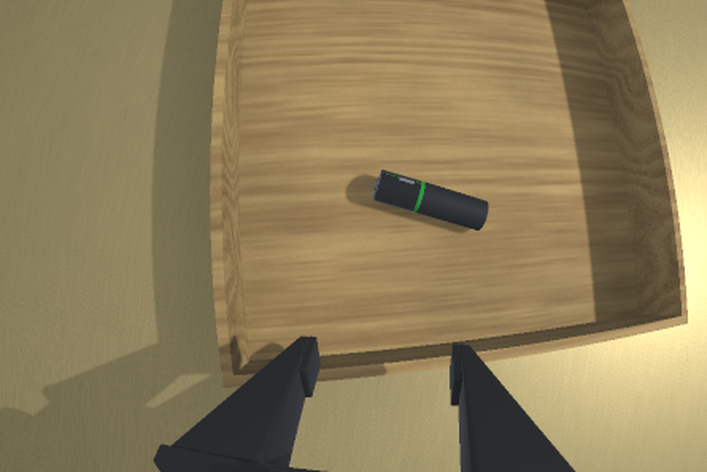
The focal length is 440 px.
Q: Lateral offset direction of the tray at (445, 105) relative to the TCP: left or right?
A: right
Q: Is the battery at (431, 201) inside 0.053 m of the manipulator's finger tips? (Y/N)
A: N
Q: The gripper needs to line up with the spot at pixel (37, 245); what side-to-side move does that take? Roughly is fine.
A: left 18 cm
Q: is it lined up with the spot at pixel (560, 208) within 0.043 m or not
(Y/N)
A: N
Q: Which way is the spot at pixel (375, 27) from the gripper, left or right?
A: left
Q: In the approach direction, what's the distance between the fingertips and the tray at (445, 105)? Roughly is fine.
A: 12 cm
